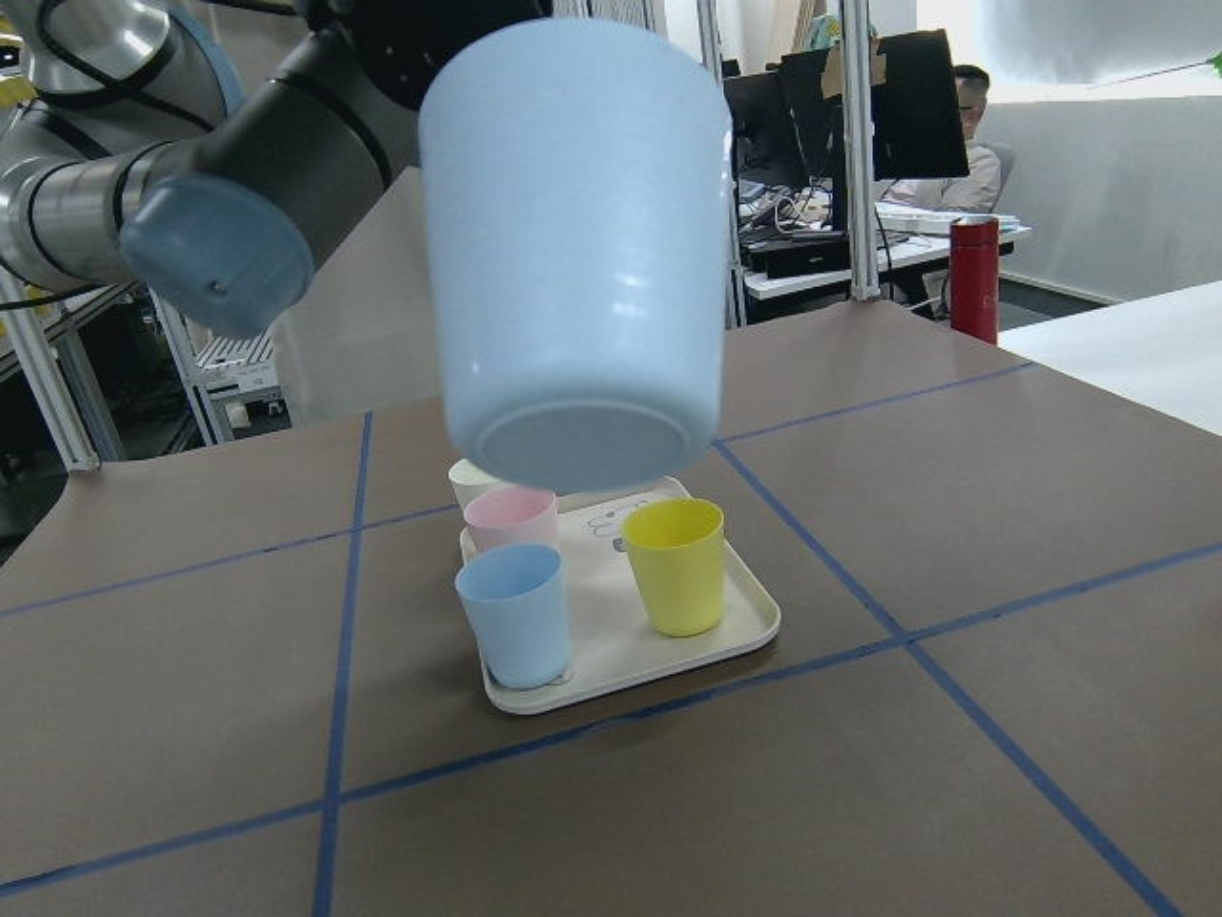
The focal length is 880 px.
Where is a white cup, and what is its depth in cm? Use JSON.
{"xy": [575, 134], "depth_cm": 25.3}
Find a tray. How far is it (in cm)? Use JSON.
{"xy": [621, 650], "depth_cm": 65.6}
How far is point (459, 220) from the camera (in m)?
0.26
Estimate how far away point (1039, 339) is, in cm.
140.4
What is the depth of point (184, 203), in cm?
41.0
